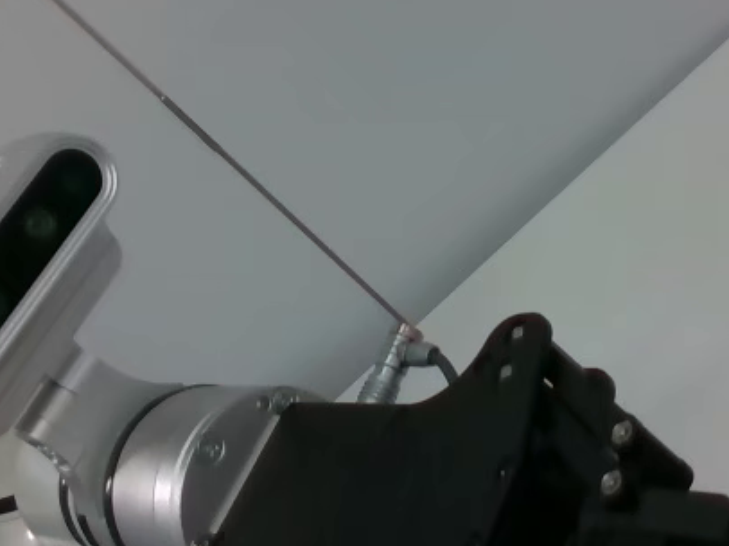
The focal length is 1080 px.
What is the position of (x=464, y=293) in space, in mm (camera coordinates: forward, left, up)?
(672, -62, -13)

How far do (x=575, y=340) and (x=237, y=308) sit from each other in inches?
8.76

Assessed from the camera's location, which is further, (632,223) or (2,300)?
(632,223)

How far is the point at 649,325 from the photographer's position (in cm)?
54.0

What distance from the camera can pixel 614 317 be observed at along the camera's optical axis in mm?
561

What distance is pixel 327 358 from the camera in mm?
716

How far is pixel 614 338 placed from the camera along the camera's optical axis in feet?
1.807

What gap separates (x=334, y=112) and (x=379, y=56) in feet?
0.139

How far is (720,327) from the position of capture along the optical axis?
1.661 feet

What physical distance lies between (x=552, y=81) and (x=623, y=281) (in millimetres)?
152

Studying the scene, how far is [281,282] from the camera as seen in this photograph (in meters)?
0.684

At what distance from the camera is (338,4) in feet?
2.010

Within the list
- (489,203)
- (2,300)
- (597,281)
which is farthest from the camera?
(489,203)

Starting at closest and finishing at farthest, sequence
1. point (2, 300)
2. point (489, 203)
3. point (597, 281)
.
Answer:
1. point (2, 300)
2. point (597, 281)
3. point (489, 203)

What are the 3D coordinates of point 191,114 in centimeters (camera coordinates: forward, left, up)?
(62.2, 9.9, 9.1)

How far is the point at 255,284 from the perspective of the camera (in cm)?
68.0

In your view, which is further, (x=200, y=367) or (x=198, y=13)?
(x=200, y=367)

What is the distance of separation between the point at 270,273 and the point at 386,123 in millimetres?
119

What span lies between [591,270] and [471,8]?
170 millimetres

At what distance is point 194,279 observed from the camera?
669 millimetres

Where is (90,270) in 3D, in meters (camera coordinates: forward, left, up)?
(0.290, 0.072, 0.001)

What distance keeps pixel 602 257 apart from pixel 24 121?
32.7cm
